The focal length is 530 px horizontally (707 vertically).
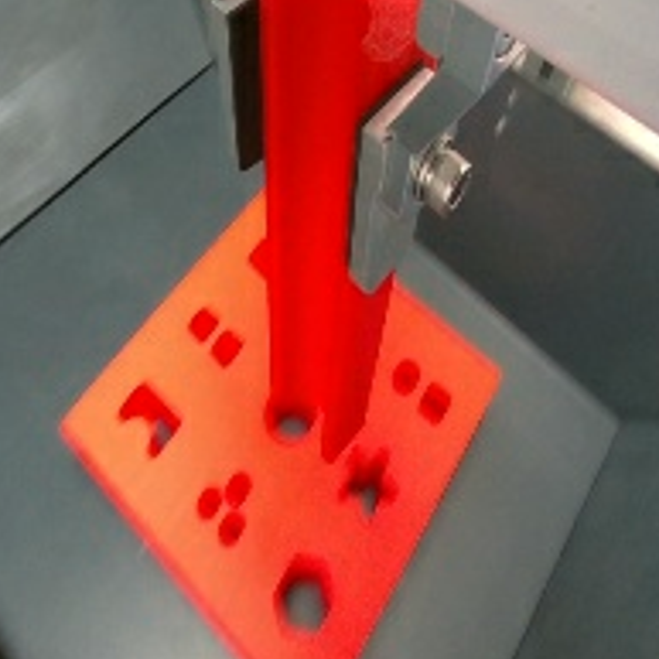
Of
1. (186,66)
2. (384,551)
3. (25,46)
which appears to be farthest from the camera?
(186,66)

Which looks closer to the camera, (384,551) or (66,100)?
(384,551)

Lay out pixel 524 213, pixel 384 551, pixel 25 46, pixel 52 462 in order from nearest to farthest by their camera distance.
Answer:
pixel 384 551, pixel 52 462, pixel 524 213, pixel 25 46

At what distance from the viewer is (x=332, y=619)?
332 millimetres

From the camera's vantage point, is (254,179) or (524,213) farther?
(254,179)

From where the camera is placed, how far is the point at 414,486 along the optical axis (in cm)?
36.9

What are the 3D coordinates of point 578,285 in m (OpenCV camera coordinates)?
(0.196, -0.027, 0.433)

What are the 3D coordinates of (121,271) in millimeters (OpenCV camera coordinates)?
(-193, -40, 479)

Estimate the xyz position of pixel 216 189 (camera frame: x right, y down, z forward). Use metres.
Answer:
(-0.113, -0.106, 0.525)

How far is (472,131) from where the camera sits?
436 millimetres

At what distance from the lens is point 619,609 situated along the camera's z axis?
0.359 m

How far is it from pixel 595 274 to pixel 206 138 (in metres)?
0.379

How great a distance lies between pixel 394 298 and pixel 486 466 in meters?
0.123

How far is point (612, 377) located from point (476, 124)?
18.8cm

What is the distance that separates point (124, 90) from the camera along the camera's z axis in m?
0.536

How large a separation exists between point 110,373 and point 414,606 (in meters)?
0.253

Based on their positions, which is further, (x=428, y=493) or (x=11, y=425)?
(x=11, y=425)

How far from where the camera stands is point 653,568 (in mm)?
363

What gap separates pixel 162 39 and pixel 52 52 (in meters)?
0.114

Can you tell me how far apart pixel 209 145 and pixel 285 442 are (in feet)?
0.936

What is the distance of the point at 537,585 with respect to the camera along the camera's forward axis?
0.400 m

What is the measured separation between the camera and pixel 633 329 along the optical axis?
0.420 metres

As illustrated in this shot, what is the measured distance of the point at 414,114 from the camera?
114mm
